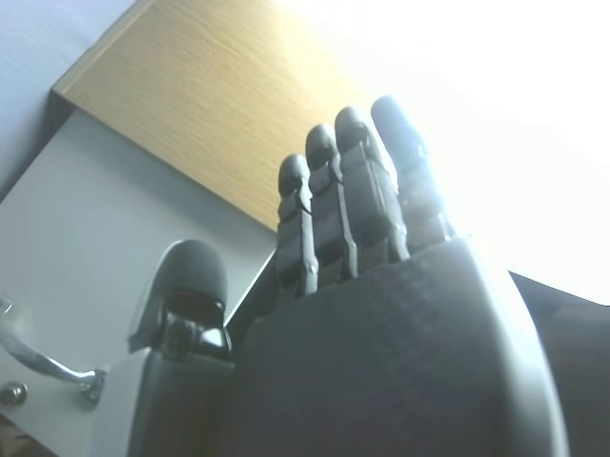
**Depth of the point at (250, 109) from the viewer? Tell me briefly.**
Approximately 11.7 inches.

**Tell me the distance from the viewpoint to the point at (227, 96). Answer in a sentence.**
Its depth is about 11.7 inches.

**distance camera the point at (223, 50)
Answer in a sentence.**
Its depth is about 11.9 inches.

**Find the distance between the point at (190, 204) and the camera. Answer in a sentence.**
I'd say 11.6 inches.

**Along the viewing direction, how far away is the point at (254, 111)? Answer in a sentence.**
The point at (254, 111) sits about 11.7 inches away.

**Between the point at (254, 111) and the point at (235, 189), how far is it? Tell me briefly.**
~3.1 inches

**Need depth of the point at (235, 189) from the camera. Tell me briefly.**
11.2 inches from the camera.

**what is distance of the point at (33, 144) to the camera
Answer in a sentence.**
That's 11.6 inches.

